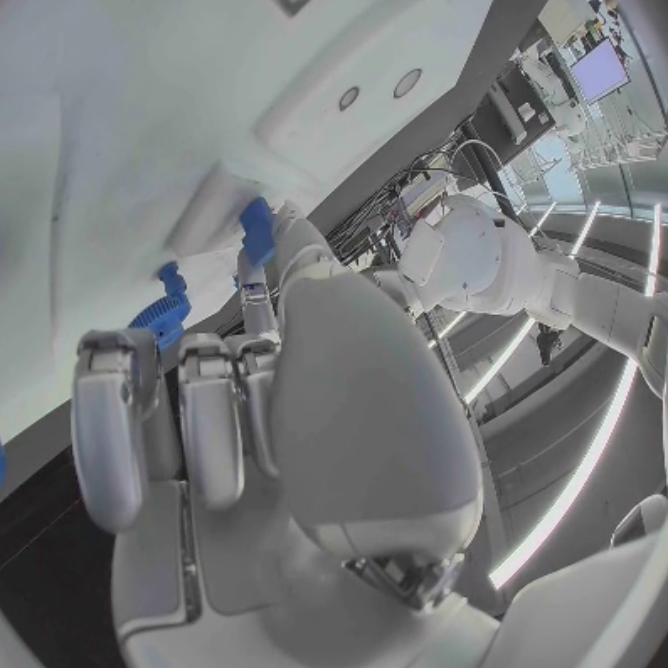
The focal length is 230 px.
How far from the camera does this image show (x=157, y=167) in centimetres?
5.5

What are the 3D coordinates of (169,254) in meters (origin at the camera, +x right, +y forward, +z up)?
(-0.096, 0.107, 0.036)

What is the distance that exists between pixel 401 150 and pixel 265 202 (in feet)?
0.884

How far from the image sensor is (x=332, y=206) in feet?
1.053

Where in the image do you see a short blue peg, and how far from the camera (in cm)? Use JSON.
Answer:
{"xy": [256, 227], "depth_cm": 12.0}

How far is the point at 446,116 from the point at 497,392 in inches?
148.98

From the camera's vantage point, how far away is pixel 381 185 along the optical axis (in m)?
0.448

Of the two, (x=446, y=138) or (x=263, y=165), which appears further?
(x=446, y=138)

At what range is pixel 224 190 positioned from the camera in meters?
0.091

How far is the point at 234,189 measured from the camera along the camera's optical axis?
0.096 metres

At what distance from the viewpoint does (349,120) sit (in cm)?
11.3

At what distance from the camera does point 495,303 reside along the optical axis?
256 millimetres

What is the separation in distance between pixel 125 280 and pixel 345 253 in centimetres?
58.8

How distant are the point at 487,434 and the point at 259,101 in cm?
367.1

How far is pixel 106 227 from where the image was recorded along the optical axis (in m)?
0.054

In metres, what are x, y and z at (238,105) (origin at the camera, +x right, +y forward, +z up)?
(-0.033, 0.060, 0.067)

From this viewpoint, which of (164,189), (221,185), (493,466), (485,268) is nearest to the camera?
(164,189)

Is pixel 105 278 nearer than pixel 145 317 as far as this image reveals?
Yes
